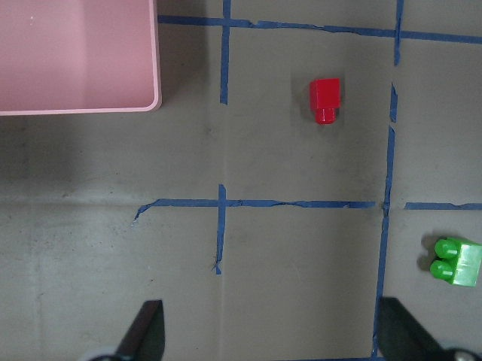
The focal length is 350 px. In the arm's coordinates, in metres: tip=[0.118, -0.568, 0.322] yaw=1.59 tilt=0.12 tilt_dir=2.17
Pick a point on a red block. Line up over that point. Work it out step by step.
Red block: pixel (325, 98)
Going straight down, the gripper lands at: (228, 212)
Error right in the image ≈ 0.124 m
Error up in the image ≈ 0.148 m
Image right, in the arm's axes = (cos(yaw), sin(yaw)) = (cos(1.59), sin(1.59)) = (-0.019, 1.000)
Image up, in the arm's axes = (-sin(yaw), cos(yaw)) = (-1.000, -0.019)
Move = error right × image right + error up × image up = 0.124 × (-0.019, 1.000) + 0.148 × (-1.000, -0.019) = (-0.150, 0.121) m
Target = tip + move = (0.118, -0.568) + (-0.150, 0.121) = (-0.032, -0.447) m
Length of the move = √((-0.150)² + 0.121²) = 0.193 m
Already lined up (within 0.02 m)? 0.193 ≥ 0.02, so no
